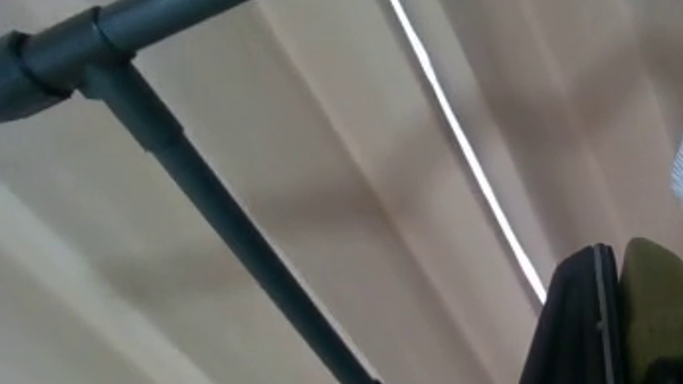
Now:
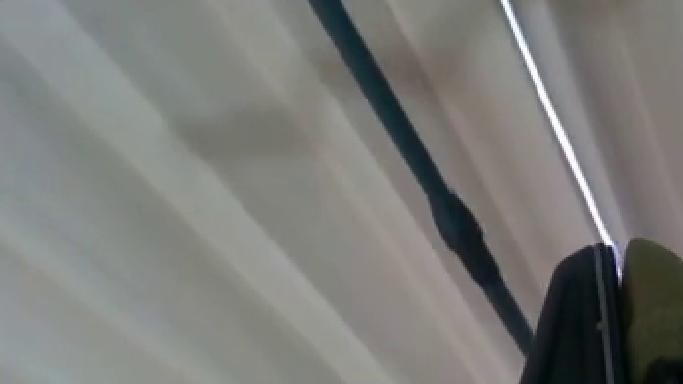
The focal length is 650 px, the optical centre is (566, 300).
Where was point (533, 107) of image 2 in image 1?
[495, 244]
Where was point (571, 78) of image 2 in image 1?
[534, 215]
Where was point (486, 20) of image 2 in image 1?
[440, 159]
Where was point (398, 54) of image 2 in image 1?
[348, 192]
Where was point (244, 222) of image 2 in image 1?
[181, 362]
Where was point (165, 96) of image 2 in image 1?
[90, 239]
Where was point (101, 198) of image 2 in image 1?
[28, 336]
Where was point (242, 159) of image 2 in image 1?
[178, 299]
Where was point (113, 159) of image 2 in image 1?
[40, 297]
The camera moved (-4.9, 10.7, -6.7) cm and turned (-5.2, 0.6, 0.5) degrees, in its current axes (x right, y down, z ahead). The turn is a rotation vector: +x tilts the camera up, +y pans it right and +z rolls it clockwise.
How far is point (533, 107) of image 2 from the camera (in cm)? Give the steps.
Same point in image 1: (495, 244)
Lens distortion: small
With the camera's turn undone = (495, 244) rotated by (5.2, -0.6, -0.5) degrees = (486, 184)
Shift in y = 184 - 107 = 77 px
Pixels from centre = 184 - 300 = -116 px
Depth = (focal length × move down - pixels from centre × move ahead) / shift = (650 × 10.7 - (-116) × (-6.7)) / 77 = (6955 - 777.2) / 77 = 6177.8 / 77 = 80.2 cm
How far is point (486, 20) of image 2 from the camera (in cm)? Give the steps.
Same point in image 1: (440, 159)
Lens distortion: small
With the camera's turn undone = (440, 159) rotated by (5.2, -0.6, -0.5) degrees = (428, 97)
Shift in y = 97 - 20 = 77 px
Pixels from centre = 97 - 300 = -203 px
Depth = (focal length × move down - pixels from centre × move ahead) / shift = (650 × 10.7 - (-203) × (-6.7)) / 77 = (6955 - 1360.1) / 77 = 5594.9 / 77 = 72.7 cm
